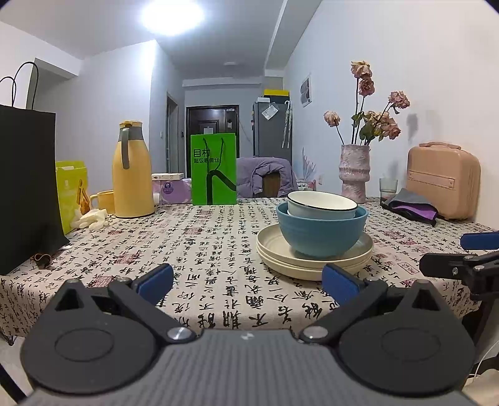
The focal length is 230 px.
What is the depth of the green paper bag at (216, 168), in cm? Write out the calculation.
Actual size ≈ 17.6 cm
Edges: (191, 170), (235, 168)
Apparent size = √((235 − 191)² + (170 − 168)²) = 44 px
Distance from the camera = focal length × actual size / apparent size = 230 × 17.6 / 44 = 92.0 cm
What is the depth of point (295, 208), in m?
0.346
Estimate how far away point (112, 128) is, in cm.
278.8
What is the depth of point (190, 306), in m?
0.266
